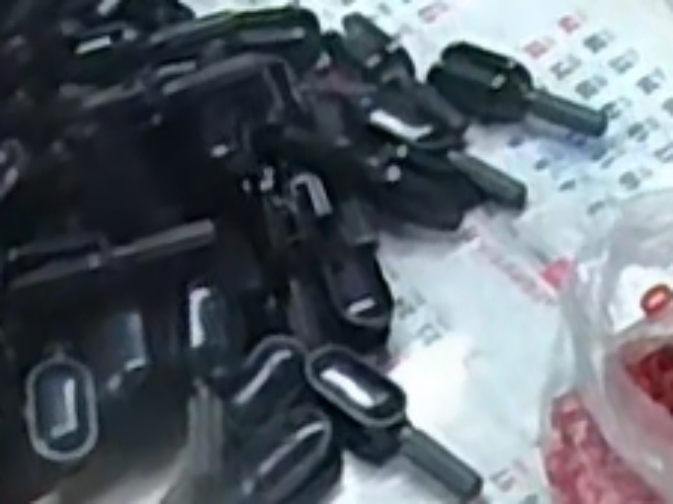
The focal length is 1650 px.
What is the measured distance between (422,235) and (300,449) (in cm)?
6.4

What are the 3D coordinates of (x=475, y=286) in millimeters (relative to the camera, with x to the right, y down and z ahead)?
(30, 7, 360)

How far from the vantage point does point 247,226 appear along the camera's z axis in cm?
34.9

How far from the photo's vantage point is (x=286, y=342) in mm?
343

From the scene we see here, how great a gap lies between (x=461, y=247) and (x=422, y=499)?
6.3 cm

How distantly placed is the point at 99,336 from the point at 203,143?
47 mm

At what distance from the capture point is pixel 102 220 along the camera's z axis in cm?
35.0

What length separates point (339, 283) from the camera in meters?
0.352

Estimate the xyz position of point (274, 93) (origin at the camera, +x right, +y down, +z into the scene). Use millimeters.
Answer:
(-14, -35, 369)

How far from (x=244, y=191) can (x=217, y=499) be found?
66mm

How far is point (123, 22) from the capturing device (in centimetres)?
38.4

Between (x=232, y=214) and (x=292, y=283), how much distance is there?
1.9cm

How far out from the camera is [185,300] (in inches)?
13.27

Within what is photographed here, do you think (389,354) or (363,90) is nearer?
(389,354)

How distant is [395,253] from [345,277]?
18 millimetres

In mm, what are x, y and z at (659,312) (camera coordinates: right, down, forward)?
(64, 12, 327)

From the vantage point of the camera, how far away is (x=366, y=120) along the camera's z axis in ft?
1.231

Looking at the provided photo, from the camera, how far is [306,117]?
0.370 metres

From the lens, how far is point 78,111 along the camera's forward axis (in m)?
0.356
